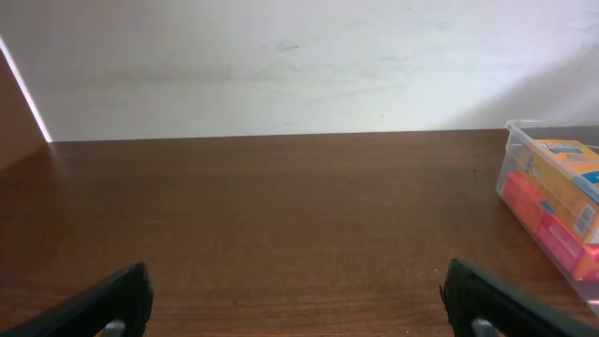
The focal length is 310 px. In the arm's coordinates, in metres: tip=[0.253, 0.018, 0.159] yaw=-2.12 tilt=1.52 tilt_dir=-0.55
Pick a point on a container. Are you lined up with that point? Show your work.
Container: pixel (547, 183)
Spot straight below the gripper: below the picture
Gap right in the picture: about 0.265 m
Gap up in the picture: about 0.209 m
Picture right, in the arm's axes = (cos(yaw), sin(yaw)) = (cos(-2.12), sin(-2.12)) = (-0.522, -0.853)
Picture up, in the arm's axes = (-sin(yaw), cos(yaw)) = (0.853, -0.522)
Move = gap right * picture right + gap up * picture up = 0.265 * (-0.522, -0.853) + 0.209 * (0.853, -0.522) = (0.040, -0.335) m
New position = tip + move = (0.253, 0.018) + (0.040, -0.335) = (0.293, -0.317) m
Distance to move = sqrt(0.040^2 + (-0.335)^2) = 0.337 m
Lined up (within 0.02 m)? 0.337 >= 0.02, so no
